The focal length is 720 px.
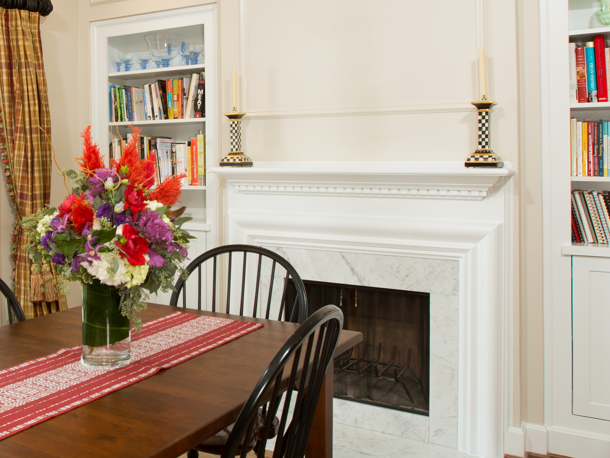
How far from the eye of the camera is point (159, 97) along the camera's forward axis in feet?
13.2

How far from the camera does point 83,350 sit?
1.94 meters

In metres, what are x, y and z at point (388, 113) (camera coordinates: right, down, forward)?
(0.34, -0.53, 3.46)

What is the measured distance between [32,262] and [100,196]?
0.26 metres

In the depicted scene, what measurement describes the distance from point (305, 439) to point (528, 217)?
2.04m

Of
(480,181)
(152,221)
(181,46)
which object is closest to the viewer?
(152,221)

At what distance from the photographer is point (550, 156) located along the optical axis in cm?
334

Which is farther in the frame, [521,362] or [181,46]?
[181,46]

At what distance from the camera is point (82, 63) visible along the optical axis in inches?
162

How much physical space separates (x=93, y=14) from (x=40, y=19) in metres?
0.39

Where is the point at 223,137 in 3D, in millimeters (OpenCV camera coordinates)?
(-445, -485, 3810)

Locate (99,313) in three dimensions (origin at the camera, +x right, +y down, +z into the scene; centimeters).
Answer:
(-54, 22, 185)

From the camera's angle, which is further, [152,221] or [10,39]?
[10,39]

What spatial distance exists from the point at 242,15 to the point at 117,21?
0.84 metres

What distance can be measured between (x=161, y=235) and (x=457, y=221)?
1.87 metres

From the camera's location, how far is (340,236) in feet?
11.6

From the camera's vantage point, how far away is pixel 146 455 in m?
1.38

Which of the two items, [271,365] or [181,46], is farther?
[181,46]

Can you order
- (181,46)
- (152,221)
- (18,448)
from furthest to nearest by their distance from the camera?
(181,46) > (152,221) > (18,448)

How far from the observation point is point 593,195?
11.2 feet

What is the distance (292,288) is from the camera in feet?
9.89

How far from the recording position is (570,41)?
338cm

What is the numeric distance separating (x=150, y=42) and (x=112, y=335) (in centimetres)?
269
